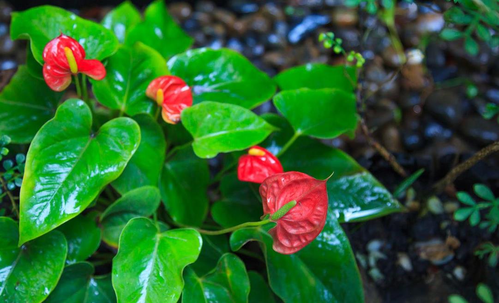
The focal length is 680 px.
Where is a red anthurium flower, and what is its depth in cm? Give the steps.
Pixel: (300, 213)
Edge pixels: (293, 171), (297, 251)
Span in pixels = √((297 - 293)² + (251 - 171)²) = 80 px
Physical span ≈ 7.3 cm
Distance from the camera = focal length × physical span / span in pixels = 680 × 7.3 / 80 = 62.0 cm
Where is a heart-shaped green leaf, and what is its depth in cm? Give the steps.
Pixel: (71, 166)
Edge pixels: (20, 243), (122, 117)
Span in pixels = √((122 - 20)² + (243 - 117)²) = 162 px
Physical span ≈ 16.4 cm
Distance from the camera = focal length × physical span / span in pixels = 680 × 16.4 / 162 = 68.8 cm
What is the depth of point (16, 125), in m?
0.78
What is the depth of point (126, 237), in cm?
67.4
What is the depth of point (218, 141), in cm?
74.4
